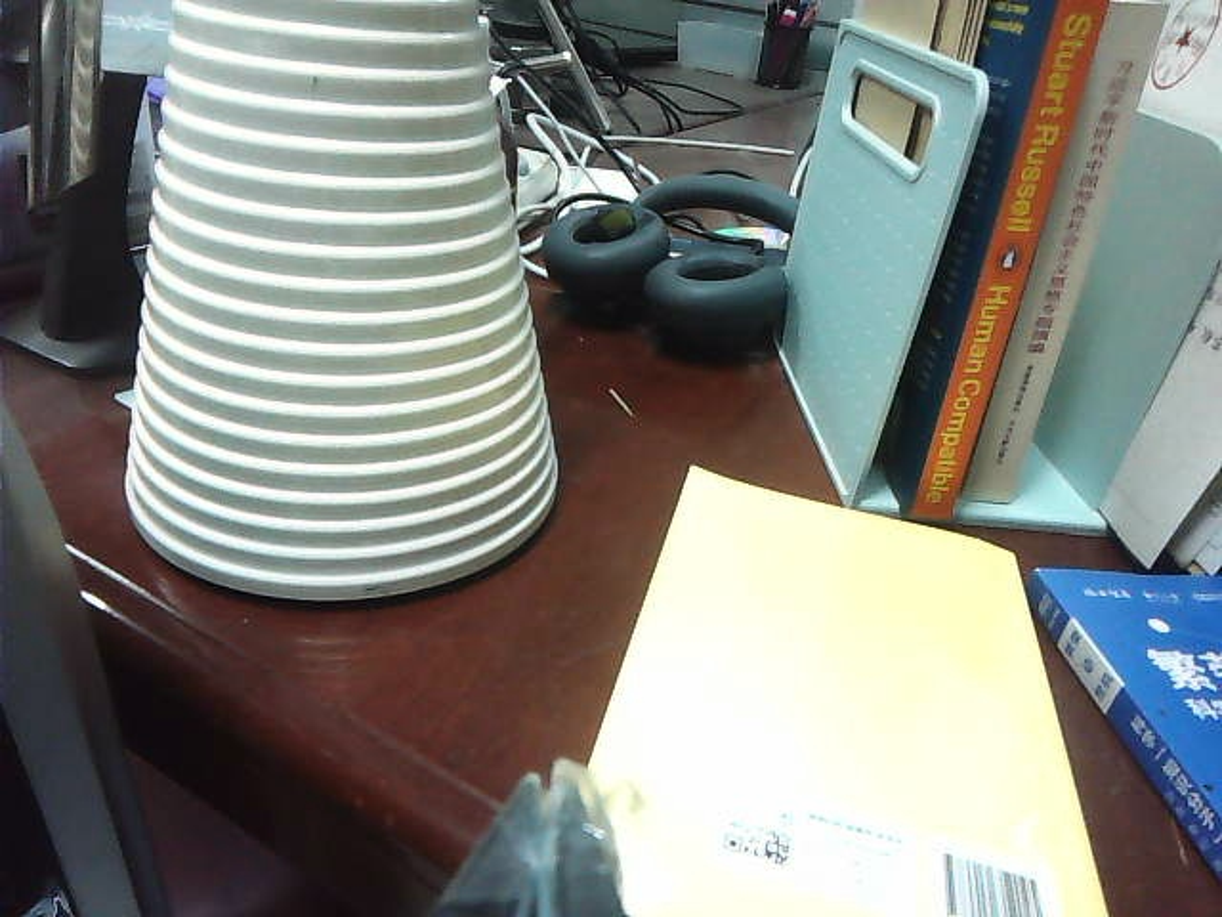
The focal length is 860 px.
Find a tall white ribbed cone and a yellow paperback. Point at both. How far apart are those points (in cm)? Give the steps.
Tall white ribbed cone: at (335, 287), depth ≈ 26.8 cm
Yellow paperback: at (841, 709), depth ≈ 27.0 cm
Gap in the image plane ≈ 20.4 cm
Depth gap = 27.0 - 26.8 = 0.2 cm
Distance = √(gap in the image plane² + depth gap²) = √(20.4² + 0.2²) = 20.4 cm
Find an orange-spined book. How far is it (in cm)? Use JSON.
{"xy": [1003, 268], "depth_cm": 32.7}
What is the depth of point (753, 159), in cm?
100.5
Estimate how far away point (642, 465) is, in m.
0.41
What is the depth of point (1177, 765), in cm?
26.6
